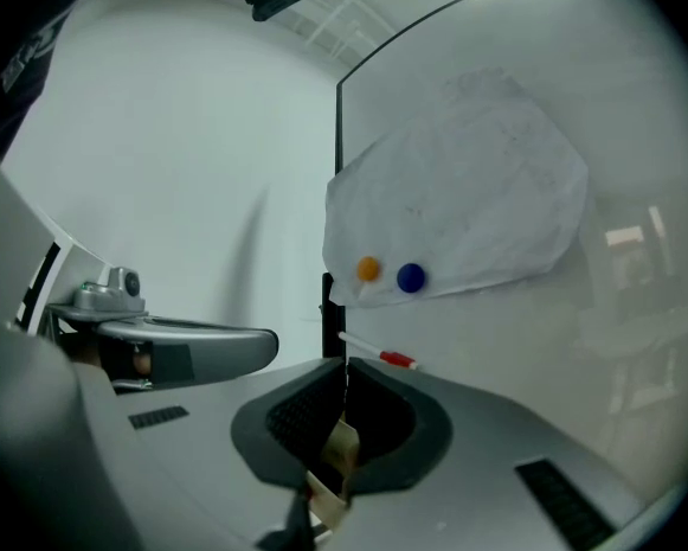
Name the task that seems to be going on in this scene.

Handling a sheet on a whiteboard

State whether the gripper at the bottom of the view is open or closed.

Closed, or nearly so

Could you figure out which of the marker at x=380, y=354 and the point at x=198, y=159 is farther away?

The point at x=198, y=159.

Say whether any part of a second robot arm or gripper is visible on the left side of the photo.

Yes, it is

